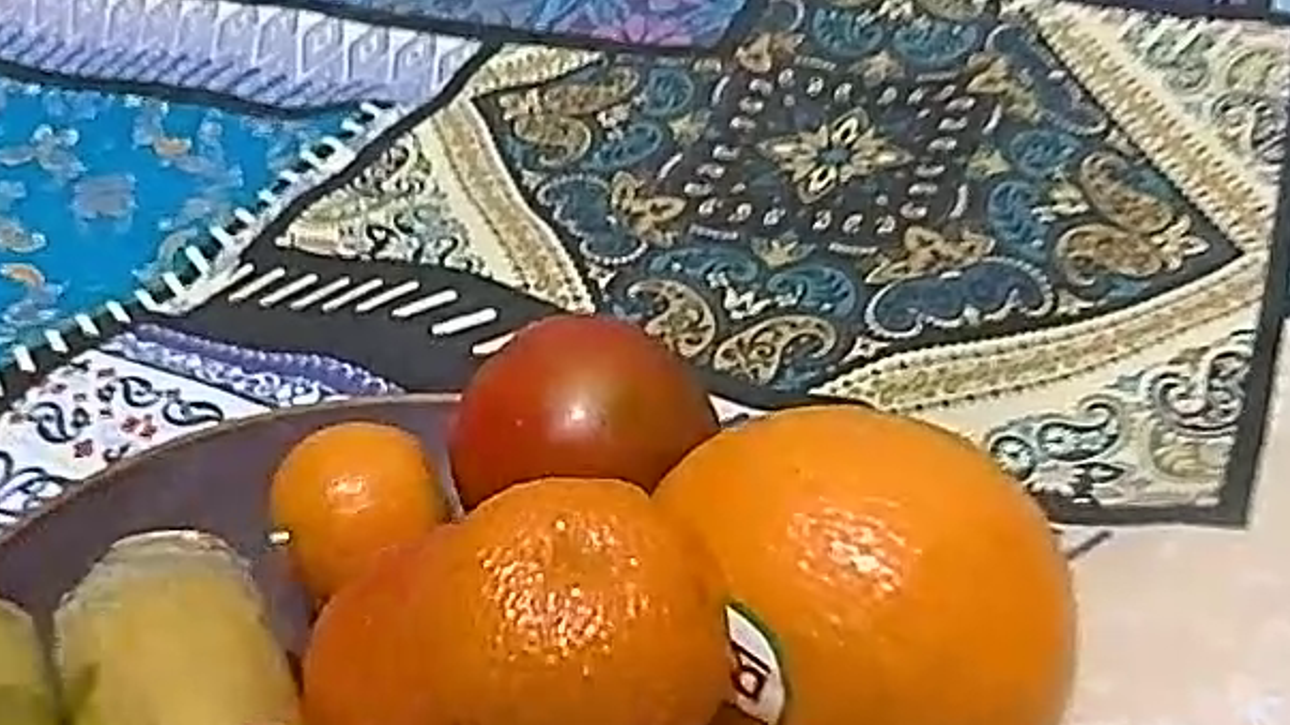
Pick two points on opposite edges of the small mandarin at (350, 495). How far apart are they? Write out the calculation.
Physical size ≈ 2.8 cm
Edge pixels: (285, 540), (423, 447)
Size in pixels = √((423 − 285)² + (540 − 447)²) = 166 px
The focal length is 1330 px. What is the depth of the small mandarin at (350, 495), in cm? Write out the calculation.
Distance = focal length × physical size ÷ size in pixels = 1330 × 2.8 ÷ 166 = 22.4 cm
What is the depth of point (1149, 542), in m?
0.227
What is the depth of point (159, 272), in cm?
33.1
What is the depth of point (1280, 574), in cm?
21.0
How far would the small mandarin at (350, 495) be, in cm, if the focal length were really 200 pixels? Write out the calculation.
Distance = focal length × physical size ÷ size in pixels = 200 × 2.8 ÷ 166 = 3.4 cm
